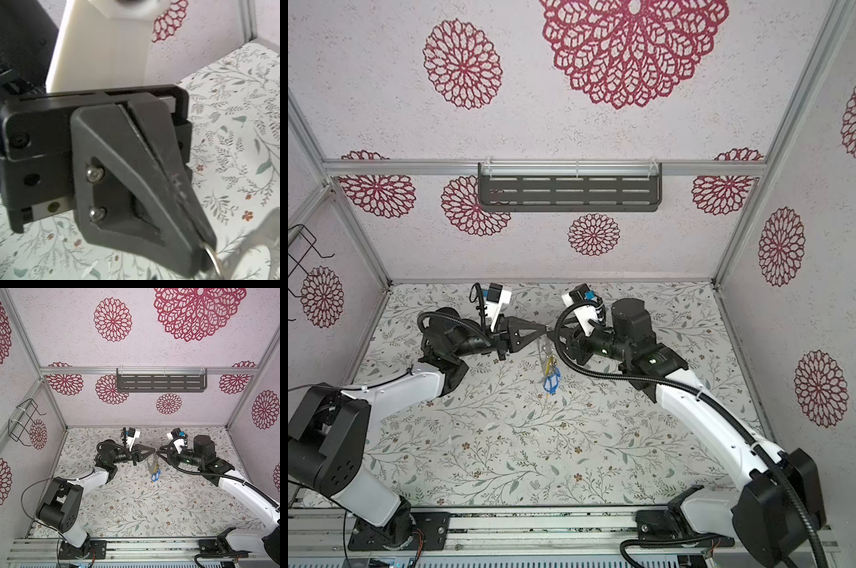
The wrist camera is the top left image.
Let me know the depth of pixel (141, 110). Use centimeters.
14.7
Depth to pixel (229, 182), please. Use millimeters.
471
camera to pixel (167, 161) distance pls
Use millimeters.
127
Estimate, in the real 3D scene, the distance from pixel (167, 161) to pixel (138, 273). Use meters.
0.349
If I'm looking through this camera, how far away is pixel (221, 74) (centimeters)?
69.1
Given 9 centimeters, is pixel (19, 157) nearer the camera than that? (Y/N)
N
